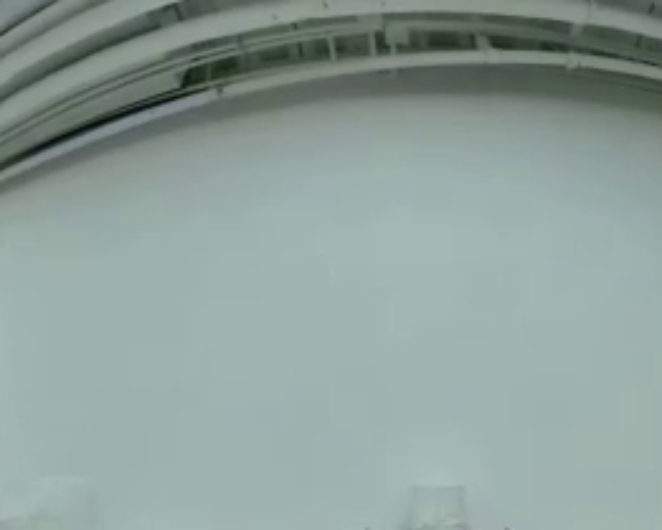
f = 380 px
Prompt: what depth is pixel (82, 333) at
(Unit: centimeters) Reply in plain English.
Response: The depth of pixel (82, 333) is 117 cm.

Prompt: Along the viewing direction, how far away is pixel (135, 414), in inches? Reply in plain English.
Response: From where the picture was taken, pixel (135, 414) is about 37 in away.

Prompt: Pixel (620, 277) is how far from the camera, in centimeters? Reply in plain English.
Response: Looking through the camera, pixel (620, 277) is about 91 cm away.

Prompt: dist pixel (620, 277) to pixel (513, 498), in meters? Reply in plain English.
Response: The vector from pixel (620, 277) to pixel (513, 498) has a length of 0.69 m.

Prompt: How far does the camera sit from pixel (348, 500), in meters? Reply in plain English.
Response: The depth of pixel (348, 500) is 0.70 m.

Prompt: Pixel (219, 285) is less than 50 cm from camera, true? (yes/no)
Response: No.

